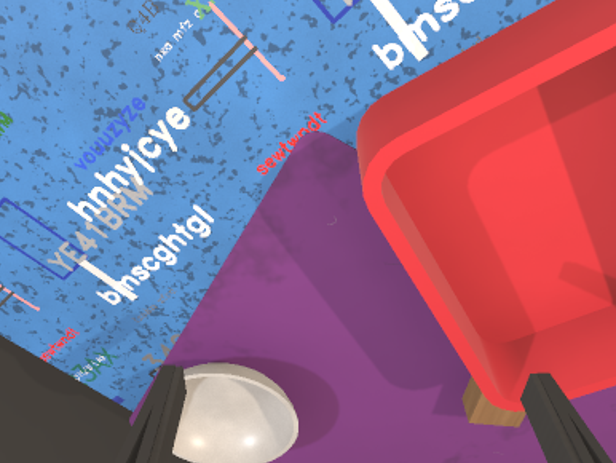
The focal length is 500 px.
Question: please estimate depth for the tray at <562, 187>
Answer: About 24.4 cm.

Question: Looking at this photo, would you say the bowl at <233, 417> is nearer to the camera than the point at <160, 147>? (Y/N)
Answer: N.

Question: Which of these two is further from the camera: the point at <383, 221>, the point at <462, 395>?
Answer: The point at <462, 395>.

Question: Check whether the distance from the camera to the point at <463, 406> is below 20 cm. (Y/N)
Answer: N.

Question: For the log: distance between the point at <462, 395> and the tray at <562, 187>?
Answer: About 16.1 cm.

